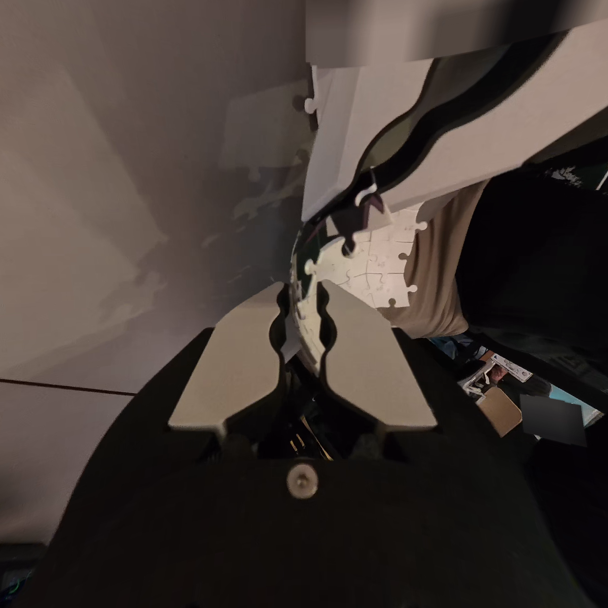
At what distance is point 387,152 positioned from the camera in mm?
156

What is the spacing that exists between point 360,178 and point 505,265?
0.273 m

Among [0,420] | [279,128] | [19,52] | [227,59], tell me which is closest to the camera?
[19,52]

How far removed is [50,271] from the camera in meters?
0.101

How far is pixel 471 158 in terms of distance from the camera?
6.9 cm

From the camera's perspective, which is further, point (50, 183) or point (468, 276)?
point (468, 276)

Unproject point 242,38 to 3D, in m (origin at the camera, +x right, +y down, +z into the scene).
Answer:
(-0.022, -0.094, 0.090)

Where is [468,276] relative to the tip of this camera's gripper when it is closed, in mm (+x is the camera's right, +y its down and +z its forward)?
(205, -24, 176)

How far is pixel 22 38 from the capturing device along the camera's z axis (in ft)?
0.222

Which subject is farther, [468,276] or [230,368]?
[468,276]

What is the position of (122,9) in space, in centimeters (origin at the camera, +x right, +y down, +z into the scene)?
(-5.2, -8.5, 7.3)

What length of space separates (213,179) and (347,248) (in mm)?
73

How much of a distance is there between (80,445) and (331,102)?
0.248 m

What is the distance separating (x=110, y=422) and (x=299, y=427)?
1.280 meters

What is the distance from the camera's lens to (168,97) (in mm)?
89

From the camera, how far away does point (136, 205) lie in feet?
0.339

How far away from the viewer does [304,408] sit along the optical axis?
1.617 metres

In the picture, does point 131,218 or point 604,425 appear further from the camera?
point 604,425

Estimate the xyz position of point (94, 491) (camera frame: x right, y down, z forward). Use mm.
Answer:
(-42, 37, 51)

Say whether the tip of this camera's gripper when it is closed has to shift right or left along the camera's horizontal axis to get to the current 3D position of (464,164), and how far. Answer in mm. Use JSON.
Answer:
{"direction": "right", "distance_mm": 44}

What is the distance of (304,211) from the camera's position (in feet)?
0.311

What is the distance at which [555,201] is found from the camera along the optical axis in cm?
22.7

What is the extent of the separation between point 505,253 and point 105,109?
0.334 m

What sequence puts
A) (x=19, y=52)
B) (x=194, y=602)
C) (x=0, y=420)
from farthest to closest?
(x=0, y=420) → (x=19, y=52) → (x=194, y=602)

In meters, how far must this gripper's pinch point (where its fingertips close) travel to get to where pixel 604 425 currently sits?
0.354

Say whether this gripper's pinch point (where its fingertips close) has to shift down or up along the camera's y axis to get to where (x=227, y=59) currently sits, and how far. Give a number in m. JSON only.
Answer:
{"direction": "up", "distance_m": 0.078}

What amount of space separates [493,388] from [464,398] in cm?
210.3
